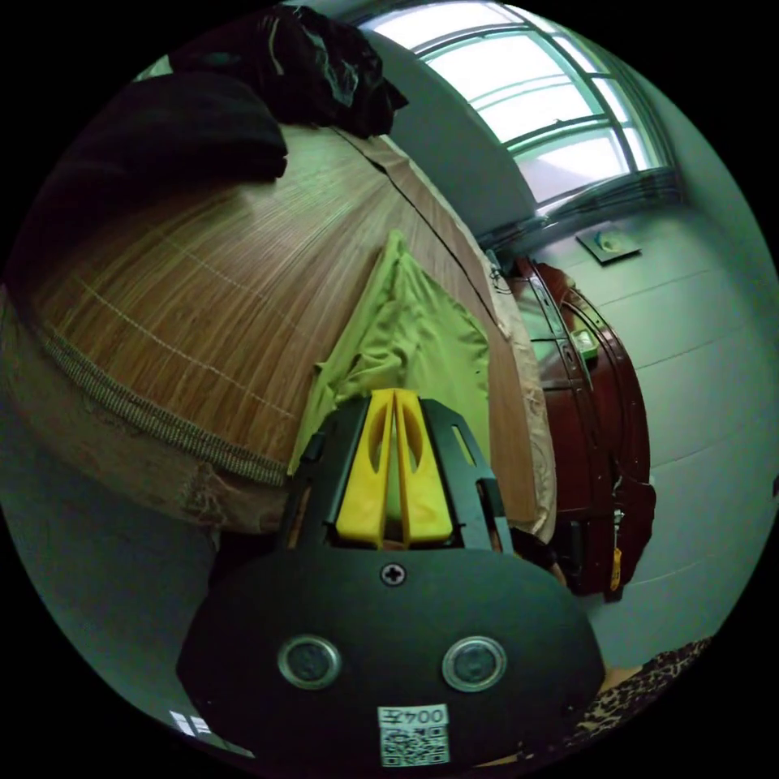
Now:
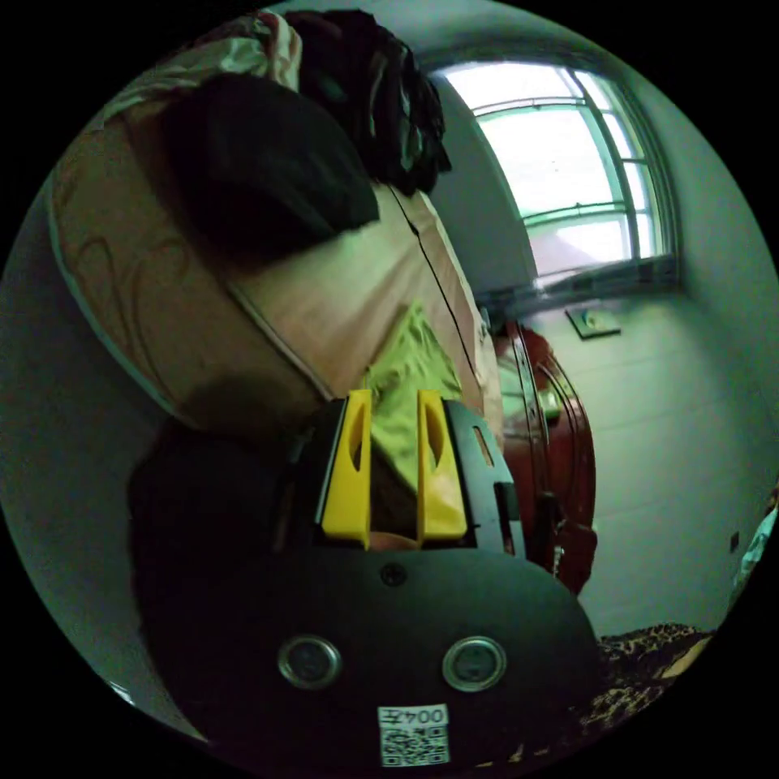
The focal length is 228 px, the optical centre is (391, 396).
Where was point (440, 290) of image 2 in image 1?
[433, 232]
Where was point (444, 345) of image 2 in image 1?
[453, 295]
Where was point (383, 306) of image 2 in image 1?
[340, 257]
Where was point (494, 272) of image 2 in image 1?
[491, 210]
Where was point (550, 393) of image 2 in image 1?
[583, 332]
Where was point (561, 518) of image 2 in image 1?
[617, 475]
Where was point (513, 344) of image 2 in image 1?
[530, 283]
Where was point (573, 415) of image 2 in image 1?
[612, 354]
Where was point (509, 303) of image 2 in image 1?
[514, 239]
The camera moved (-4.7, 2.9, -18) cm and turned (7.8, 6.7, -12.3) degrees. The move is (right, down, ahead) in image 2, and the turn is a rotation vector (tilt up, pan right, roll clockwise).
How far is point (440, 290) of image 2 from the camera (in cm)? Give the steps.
Match in image 1: (433, 232)
Lens distortion: too large to triangulate
Estimated depth ≈ 94.2 cm
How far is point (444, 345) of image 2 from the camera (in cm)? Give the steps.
Match in image 1: (453, 295)
Lens distortion: small
Corrected for the turn = (453, 295) rotated by (-7.8, -6.7, 12.3) degrees = (439, 344)
Disparity in x = 439 - 444 = -5 px, too small to triangulate
Estimated depth ≈ 83.2 cm
